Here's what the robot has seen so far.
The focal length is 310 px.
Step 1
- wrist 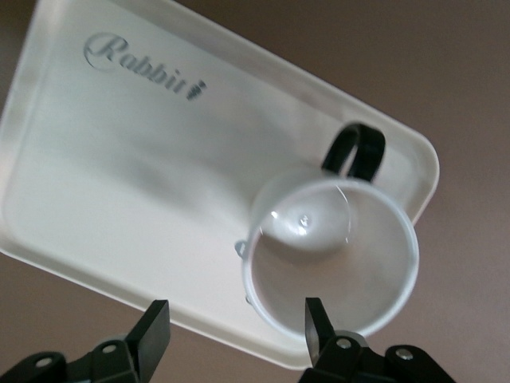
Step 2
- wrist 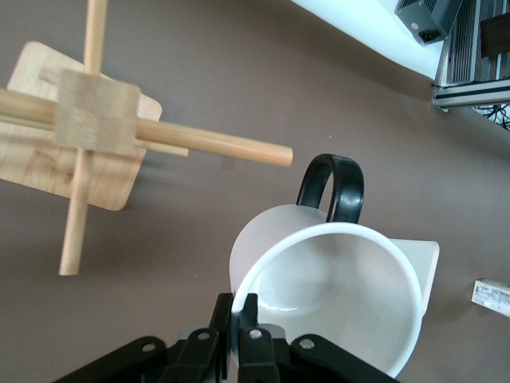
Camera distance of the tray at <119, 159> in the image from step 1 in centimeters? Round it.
23 centimeters
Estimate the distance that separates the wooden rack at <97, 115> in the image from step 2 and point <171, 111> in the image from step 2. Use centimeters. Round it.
36 centimeters
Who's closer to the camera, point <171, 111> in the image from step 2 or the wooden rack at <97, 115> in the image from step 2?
the wooden rack at <97, 115> in the image from step 2
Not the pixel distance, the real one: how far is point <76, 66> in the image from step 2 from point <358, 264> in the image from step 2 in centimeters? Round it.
39 centimeters
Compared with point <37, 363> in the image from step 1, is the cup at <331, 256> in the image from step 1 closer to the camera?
no
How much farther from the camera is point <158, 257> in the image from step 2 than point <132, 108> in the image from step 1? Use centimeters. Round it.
24 centimeters
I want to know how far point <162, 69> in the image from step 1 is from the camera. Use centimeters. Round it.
22 centimeters
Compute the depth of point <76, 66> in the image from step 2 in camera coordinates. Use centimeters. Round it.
37 centimeters
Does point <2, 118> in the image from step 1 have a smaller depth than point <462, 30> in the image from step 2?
yes
